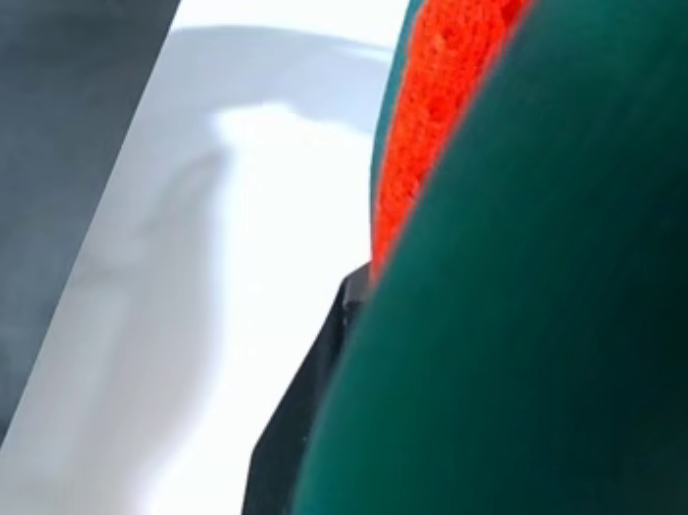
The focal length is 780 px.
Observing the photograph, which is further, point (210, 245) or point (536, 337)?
point (210, 245)

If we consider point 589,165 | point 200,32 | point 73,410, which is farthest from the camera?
point 200,32

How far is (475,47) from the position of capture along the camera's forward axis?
61 mm

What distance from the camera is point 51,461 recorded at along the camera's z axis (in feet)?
0.974

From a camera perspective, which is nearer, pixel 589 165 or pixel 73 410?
pixel 589 165

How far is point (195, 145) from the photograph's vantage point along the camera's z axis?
1.379 ft

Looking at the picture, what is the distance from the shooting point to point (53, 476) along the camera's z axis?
292 millimetres

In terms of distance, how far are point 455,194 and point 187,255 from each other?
1.051 ft

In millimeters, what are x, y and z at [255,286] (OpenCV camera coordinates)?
(-39, 13, 351)

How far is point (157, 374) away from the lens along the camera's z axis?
1.044 ft

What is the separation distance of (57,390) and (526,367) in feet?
0.972

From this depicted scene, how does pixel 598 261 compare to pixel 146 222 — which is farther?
pixel 146 222

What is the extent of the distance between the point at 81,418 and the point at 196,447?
50 millimetres

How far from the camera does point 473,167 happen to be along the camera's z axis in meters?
0.052

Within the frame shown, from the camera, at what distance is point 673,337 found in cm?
5.5

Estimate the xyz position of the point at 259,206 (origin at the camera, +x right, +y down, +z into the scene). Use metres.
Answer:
(-0.042, -0.026, 0.387)

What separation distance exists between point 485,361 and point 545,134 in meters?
0.016

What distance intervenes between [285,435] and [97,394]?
25.8cm

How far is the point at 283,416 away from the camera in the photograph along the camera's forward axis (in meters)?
0.079

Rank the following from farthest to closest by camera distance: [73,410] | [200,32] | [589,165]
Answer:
[200,32] → [73,410] → [589,165]

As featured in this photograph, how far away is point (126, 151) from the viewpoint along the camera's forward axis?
16.30 inches

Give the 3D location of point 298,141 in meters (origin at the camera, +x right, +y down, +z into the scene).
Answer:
(-0.025, -0.064, 0.424)
